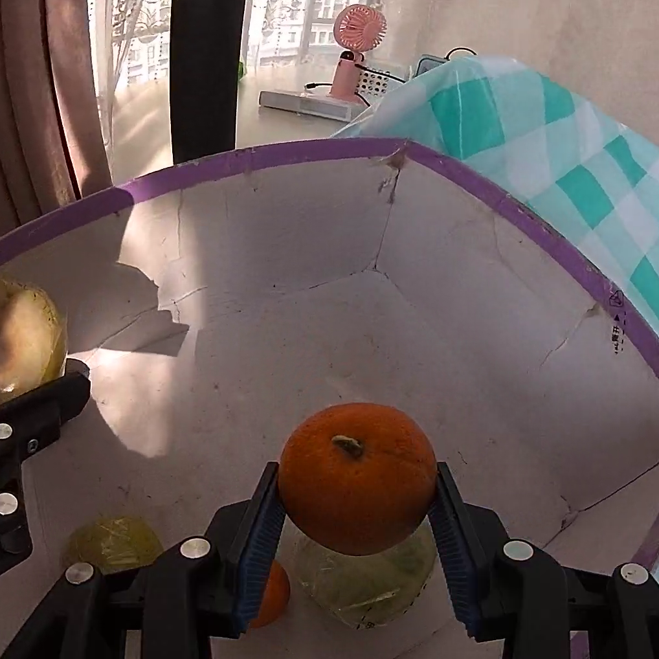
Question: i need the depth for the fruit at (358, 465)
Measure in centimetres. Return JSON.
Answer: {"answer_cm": 9.6}

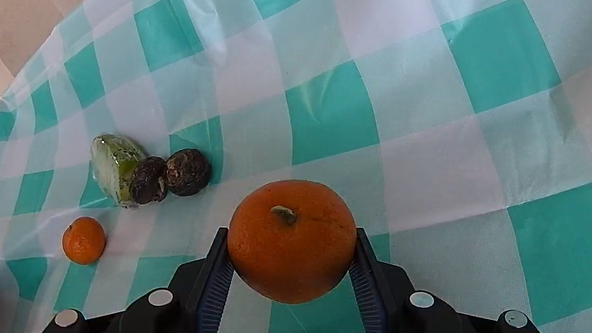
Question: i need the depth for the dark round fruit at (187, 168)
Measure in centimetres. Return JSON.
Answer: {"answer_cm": 21.9}

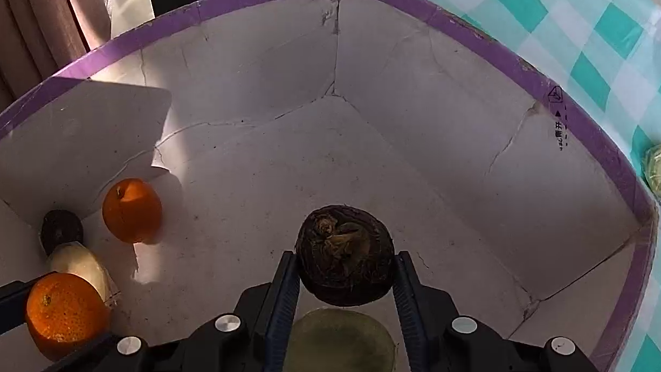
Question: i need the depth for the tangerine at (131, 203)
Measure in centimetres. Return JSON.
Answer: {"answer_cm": 17.9}

